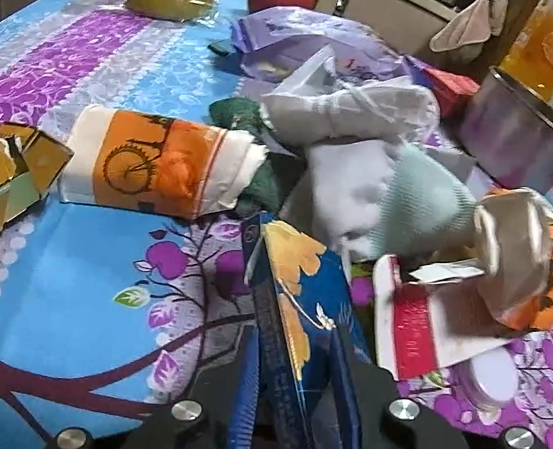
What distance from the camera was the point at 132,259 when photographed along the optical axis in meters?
0.155

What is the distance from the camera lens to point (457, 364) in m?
0.167

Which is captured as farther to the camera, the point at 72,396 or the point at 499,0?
the point at 499,0

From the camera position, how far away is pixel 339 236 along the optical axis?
166 millimetres

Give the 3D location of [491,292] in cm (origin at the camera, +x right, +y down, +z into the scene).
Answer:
(9.1, 2.8, 14.1)

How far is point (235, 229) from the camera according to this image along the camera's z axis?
0.184 meters

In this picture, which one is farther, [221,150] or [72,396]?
[221,150]

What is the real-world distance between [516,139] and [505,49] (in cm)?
114.5

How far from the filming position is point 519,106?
0.292m

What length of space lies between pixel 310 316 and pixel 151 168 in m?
0.093

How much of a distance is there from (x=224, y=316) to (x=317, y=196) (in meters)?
0.066

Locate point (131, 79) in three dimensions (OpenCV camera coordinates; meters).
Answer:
(-0.106, -0.106, 0.249)

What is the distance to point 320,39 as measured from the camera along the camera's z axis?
28.5 cm

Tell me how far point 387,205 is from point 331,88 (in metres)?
0.081

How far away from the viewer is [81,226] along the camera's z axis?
6.18 inches

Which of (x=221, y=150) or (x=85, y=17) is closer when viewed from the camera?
(x=221, y=150)

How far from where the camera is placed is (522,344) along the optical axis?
194 millimetres
